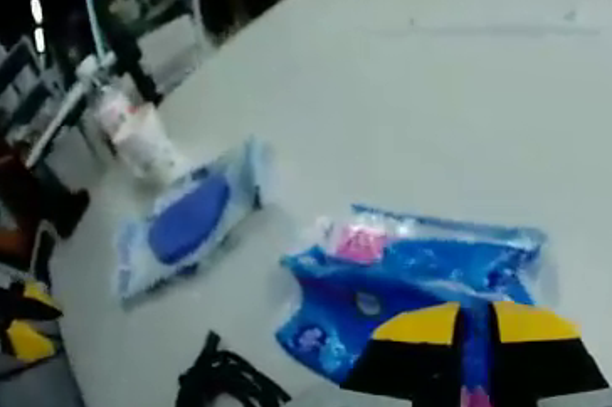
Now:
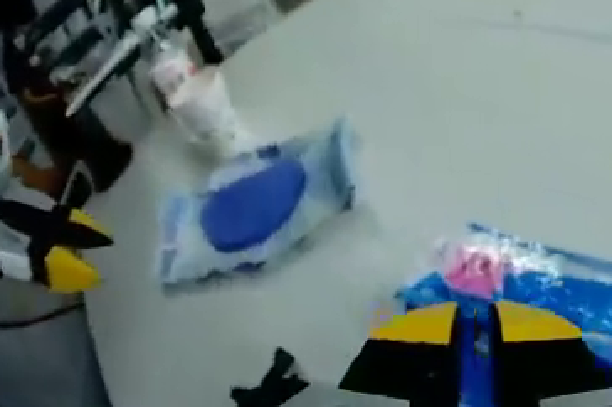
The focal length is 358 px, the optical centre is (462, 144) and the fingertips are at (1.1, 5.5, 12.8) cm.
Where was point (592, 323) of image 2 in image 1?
[454, 278]
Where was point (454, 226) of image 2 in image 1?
[343, 208]
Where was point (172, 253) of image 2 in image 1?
[127, 273]
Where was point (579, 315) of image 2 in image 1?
[445, 272]
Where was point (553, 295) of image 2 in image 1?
[420, 256]
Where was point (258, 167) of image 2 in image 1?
[191, 188]
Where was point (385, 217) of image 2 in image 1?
[291, 212]
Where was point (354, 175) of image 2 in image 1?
[262, 180]
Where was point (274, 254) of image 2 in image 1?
[205, 256]
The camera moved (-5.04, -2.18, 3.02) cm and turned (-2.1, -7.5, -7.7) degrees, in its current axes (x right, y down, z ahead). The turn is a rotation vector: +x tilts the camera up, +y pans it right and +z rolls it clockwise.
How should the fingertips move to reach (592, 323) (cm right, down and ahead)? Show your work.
Same point in image 1: (454, 278)
Lens distortion: too large to triangulate
Estimated depth ≈ 14.3 cm
Right of the camera ≈ 6.0 cm
Down from the camera ≈ 8.3 cm
From the fingertips = (right, down, depth) − fingertips = (6.0, 8.3, 14.3) − (1.1, 5.5, 12.8) = (4.9, 2.8, 1.5) cm
Between the fingers? no
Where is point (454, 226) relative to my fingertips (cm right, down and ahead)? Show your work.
Same point in image 1: (343, 208)
Lens distortion: too large to triangulate
Estimated depth ≈ 21.2 cm
Right of the camera = (x − centre x) × depth / focal length = (454 − 462) × 21.2 / 358 = -0.5 cm
Down from the camera = (y − centre y) × depth / focal length = (226 − 144) × 21.2 / 358 = 4.9 cm
From the fingertips = (right, down, depth) − fingertips = (-0.5, 4.9, 21.2) − (1.1, 5.5, 12.8) = (-1.6, -0.6, 8.4) cm
Between the fingers? no
